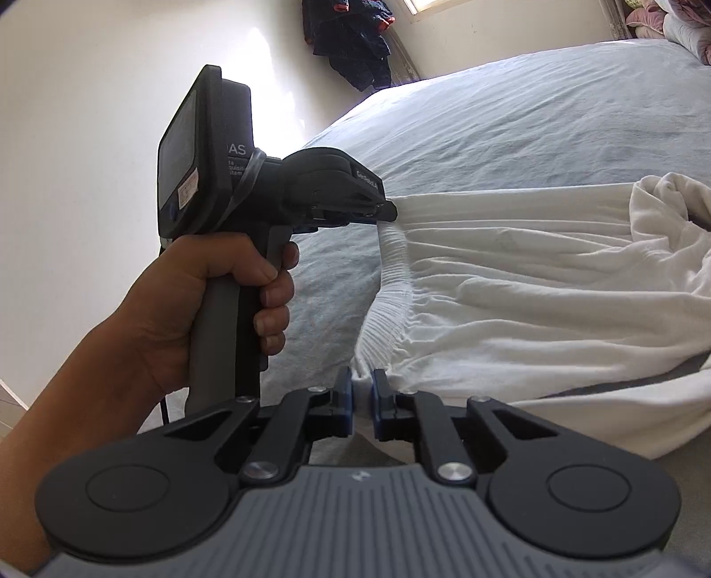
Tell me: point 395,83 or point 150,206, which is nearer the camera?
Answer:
point 150,206
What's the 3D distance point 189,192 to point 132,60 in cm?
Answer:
191.9
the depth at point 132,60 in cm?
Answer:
111.6
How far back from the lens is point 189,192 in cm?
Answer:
15.0
